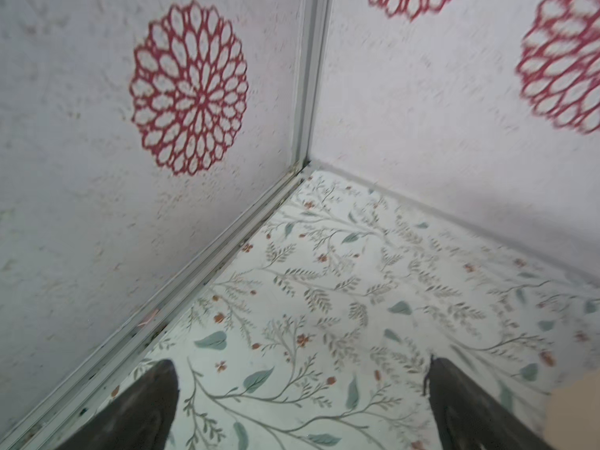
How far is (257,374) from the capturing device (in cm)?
26.9

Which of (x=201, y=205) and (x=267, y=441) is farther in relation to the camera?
(x=201, y=205)

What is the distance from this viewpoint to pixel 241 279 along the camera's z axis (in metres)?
0.34

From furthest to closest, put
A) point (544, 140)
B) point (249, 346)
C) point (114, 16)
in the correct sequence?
point (544, 140) > point (249, 346) > point (114, 16)

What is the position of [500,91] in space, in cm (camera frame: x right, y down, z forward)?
(28.5, -17.7, 37.0)

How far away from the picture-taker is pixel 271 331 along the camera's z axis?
0.984 ft

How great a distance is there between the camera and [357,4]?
0.40 m

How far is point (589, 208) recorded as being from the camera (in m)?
0.39

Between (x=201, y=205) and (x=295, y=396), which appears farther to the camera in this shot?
(x=201, y=205)

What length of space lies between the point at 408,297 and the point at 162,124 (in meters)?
0.35

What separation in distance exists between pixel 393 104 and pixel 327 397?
0.42m

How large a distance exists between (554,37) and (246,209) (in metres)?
0.48

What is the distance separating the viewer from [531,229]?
446mm

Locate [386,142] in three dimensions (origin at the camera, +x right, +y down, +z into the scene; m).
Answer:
(0.159, -0.143, 0.488)

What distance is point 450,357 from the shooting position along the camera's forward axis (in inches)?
11.73

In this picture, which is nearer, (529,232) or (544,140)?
(544,140)

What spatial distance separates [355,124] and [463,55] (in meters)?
0.19

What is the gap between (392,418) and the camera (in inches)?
9.98

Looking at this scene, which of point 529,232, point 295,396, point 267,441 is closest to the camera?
point 267,441

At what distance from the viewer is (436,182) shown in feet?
1.58

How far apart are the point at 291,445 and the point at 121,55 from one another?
0.34 metres

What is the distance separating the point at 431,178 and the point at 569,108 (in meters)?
0.19

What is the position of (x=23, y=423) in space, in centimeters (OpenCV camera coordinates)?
(-25.9, 17.5, 25.7)
